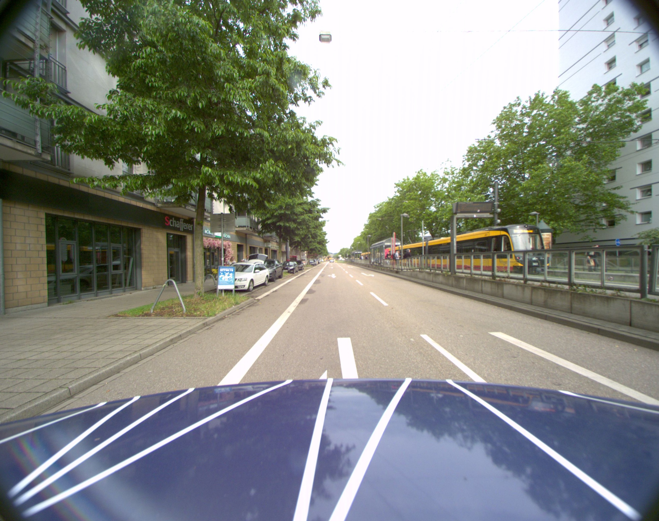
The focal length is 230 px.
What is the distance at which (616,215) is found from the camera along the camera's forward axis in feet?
91.5

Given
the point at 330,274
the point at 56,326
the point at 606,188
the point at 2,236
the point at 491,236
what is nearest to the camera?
the point at 56,326

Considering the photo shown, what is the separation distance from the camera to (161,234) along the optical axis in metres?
12.2

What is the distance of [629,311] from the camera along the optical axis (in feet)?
13.4

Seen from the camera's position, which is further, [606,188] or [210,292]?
[606,188]

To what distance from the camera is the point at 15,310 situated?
657 cm

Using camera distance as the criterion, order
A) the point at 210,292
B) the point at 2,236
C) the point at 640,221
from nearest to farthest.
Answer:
the point at 2,236 < the point at 210,292 < the point at 640,221

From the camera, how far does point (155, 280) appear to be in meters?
11.8

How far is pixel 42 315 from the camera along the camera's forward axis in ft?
22.4

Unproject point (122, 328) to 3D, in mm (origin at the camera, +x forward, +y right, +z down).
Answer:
(5618, -5049, 1593)

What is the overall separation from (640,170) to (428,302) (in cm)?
3781

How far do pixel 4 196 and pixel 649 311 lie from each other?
14.6 meters

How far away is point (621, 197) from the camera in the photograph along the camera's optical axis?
26164 mm

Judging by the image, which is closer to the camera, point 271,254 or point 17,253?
point 17,253

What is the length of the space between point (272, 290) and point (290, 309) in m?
5.49

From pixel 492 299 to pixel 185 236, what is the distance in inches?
630

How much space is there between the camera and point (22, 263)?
22.1 feet

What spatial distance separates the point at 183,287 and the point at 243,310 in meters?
7.37

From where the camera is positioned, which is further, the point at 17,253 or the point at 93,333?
the point at 17,253

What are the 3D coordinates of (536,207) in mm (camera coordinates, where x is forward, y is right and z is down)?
(25977, 23129, -6240)

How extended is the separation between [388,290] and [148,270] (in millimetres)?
11826

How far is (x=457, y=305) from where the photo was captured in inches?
300

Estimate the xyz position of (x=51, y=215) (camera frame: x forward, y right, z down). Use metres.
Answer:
(7.44, -8.96, -1.52)
